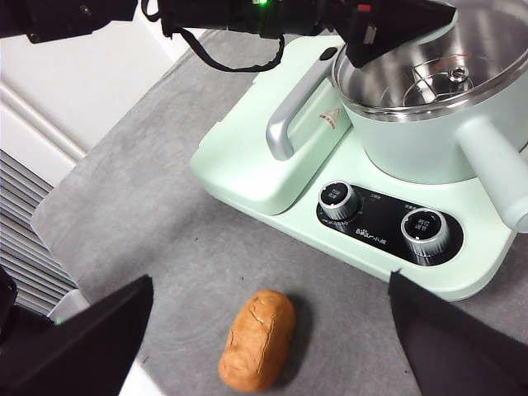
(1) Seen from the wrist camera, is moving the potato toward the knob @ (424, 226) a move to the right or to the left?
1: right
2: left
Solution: 1: right
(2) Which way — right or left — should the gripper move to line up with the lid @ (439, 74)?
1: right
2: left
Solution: 1: right
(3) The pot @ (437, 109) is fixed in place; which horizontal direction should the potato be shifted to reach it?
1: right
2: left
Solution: 1: right
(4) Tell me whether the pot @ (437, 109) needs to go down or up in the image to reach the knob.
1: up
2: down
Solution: 2: down
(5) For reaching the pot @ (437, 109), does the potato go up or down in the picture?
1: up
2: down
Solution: 1: up
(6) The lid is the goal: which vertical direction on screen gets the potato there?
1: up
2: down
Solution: 1: up
